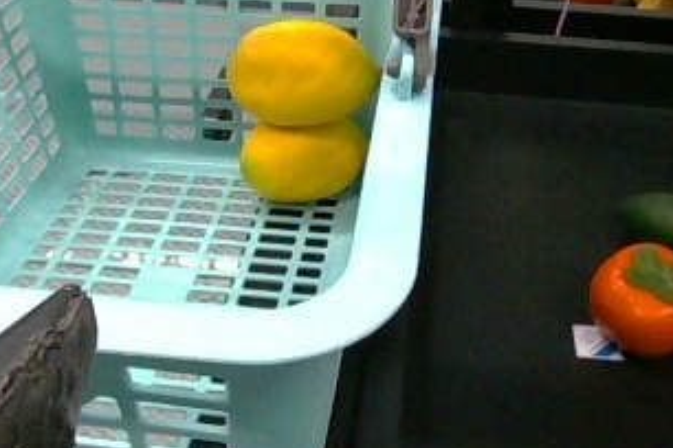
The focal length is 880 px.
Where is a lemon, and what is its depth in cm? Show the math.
Location: (298, 73)
Opposite edges: (303, 20), (303, 126)
Apparent size = 126 − 20 = 106 px
Real size ≈ 6.0 cm
Depth = focal length × real size ÷ apparent size = 880 × 6.0 ÷ 106 = 49.8 cm
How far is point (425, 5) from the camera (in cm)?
28.8
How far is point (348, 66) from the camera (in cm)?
49.2
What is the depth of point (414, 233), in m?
0.225
